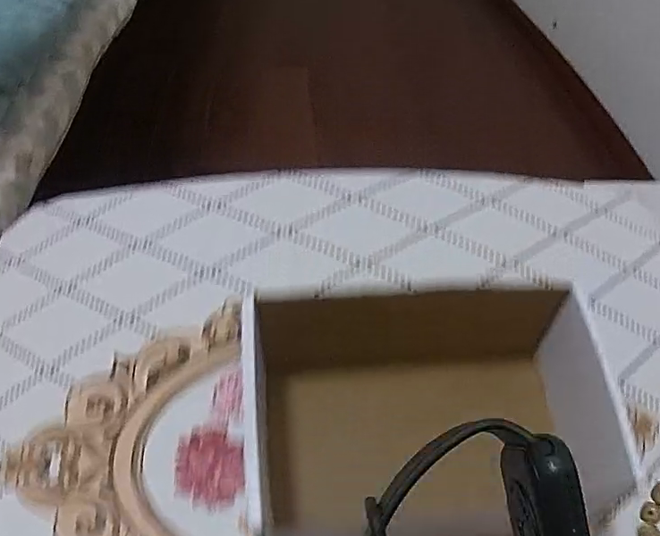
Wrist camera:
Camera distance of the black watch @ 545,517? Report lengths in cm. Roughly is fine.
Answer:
~9 cm
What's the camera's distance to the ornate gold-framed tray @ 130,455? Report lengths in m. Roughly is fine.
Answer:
~0.28 m
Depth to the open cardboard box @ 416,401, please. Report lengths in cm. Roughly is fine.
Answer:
~31 cm
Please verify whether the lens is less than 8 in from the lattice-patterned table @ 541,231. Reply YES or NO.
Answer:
NO
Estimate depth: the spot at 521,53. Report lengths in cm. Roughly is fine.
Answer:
~161 cm
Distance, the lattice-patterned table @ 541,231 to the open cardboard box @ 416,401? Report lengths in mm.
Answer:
~190 mm
